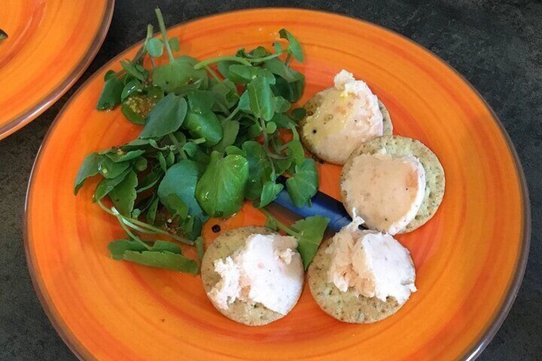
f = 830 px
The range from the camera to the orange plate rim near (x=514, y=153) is 18.3 in.
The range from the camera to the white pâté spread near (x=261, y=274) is 17.3 in.
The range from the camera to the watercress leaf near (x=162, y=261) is 17.6 in.
